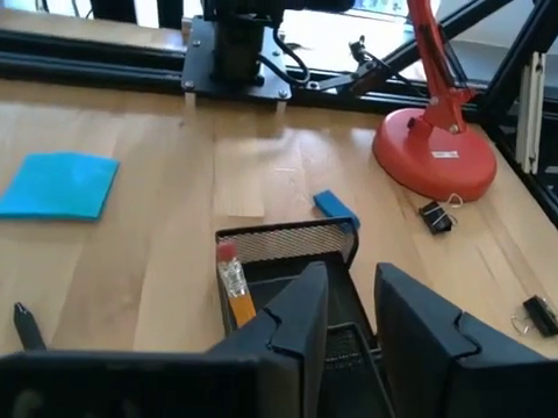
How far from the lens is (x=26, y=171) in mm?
336

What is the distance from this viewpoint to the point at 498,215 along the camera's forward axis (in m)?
0.391

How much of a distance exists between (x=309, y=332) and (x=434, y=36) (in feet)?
1.286

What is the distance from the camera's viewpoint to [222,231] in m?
0.266

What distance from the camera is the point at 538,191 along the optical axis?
1.400 ft

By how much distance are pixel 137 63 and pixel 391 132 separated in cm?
31.6

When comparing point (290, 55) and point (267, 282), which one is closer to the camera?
point (267, 282)

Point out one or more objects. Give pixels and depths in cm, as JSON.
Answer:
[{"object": "organizer", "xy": [288, 242], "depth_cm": 29.1}]

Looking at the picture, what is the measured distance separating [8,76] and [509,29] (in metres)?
3.309

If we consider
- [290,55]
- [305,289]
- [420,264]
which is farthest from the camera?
[290,55]

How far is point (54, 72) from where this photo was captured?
0.432 metres

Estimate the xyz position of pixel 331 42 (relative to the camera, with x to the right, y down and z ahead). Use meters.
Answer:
(0.087, -0.271, 0.605)

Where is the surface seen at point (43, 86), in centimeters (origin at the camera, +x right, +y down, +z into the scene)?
(-25.4, -13.3, 43.3)

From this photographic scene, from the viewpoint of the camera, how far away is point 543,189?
0.430m

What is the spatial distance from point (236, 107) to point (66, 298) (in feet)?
0.918

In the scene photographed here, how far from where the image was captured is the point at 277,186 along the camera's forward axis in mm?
376

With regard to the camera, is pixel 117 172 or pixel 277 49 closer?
pixel 117 172

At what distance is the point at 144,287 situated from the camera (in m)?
0.284
